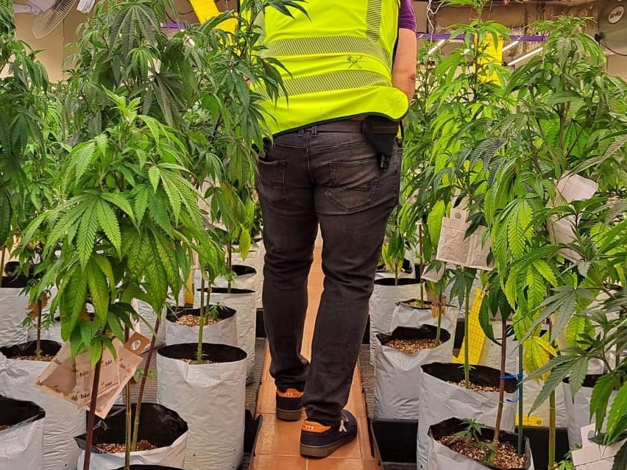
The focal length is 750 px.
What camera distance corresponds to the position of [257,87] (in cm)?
219

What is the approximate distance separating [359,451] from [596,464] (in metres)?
1.54

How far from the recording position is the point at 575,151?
1.64m

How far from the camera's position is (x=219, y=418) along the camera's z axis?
90.1 inches

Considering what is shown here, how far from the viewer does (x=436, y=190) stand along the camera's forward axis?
2175mm

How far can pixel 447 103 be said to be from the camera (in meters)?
2.28

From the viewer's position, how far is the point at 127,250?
4.34 ft

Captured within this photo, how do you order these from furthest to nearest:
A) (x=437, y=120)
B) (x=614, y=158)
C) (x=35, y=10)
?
(x=35, y=10) → (x=437, y=120) → (x=614, y=158)

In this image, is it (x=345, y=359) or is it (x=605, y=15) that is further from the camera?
(x=605, y=15)

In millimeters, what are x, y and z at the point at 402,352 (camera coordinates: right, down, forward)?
(310, 411, 2673)

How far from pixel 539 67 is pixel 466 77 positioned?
661 millimetres

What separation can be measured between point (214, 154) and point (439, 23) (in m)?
13.4

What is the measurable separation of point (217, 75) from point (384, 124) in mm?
625

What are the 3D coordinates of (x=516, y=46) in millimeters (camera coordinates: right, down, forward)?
(2587, -2415, 9775)

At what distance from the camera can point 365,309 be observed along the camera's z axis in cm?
250

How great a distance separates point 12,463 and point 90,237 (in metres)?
0.84

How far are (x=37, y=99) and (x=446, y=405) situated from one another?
1.47m

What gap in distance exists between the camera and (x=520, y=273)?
4.53ft

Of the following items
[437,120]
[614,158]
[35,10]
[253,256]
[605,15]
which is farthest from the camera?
[605,15]

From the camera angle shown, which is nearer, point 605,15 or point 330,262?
point 330,262

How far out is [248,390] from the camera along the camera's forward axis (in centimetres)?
310

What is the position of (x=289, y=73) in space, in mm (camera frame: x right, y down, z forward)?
(-78, -521, 2416)
